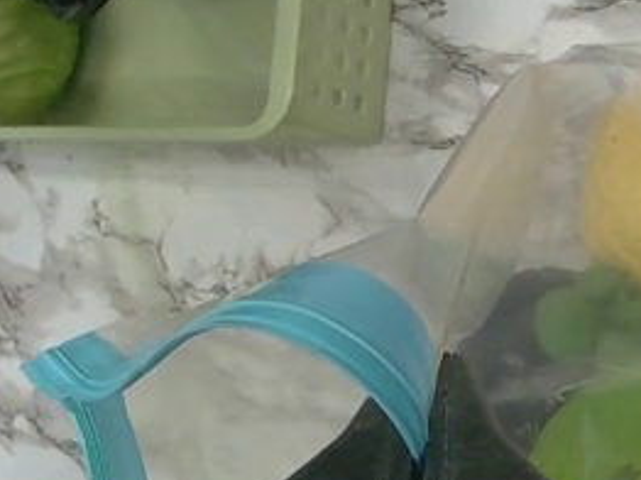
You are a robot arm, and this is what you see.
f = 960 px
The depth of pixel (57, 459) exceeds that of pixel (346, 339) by 417 mm.
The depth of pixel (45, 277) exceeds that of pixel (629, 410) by 306 mm.
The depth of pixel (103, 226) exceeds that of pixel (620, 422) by 282 mm.
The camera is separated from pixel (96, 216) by 531 mm.
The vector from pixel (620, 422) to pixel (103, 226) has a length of 345 mm.
